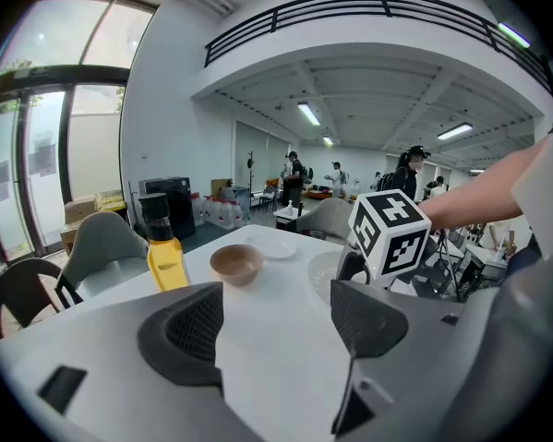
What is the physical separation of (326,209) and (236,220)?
6.800 feet

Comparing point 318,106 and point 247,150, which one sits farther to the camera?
point 247,150

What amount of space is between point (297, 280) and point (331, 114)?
4.539 metres

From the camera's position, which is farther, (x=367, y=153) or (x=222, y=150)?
(x=367, y=153)

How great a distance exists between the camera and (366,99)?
2064 millimetres

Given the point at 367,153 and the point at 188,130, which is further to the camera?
the point at 367,153

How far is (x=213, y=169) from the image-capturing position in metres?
3.098

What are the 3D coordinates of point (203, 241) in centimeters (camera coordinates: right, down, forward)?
(-111.8, 31.7, 201.9)

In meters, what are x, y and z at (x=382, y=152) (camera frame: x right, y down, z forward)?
(4.525, -2.893, 4.732)

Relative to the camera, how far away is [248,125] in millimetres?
3732

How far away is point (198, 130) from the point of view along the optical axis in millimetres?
2451

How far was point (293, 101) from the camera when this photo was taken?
9.238ft

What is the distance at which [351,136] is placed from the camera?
475.9 centimetres

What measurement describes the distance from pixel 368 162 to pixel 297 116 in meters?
3.550

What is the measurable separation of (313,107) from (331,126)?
1.281m

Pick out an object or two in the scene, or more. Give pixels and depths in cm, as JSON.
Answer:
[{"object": "yellow oil bottle", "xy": [165, 248], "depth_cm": 14.6}]

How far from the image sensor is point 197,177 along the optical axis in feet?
9.147

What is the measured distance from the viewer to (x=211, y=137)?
280.1 cm
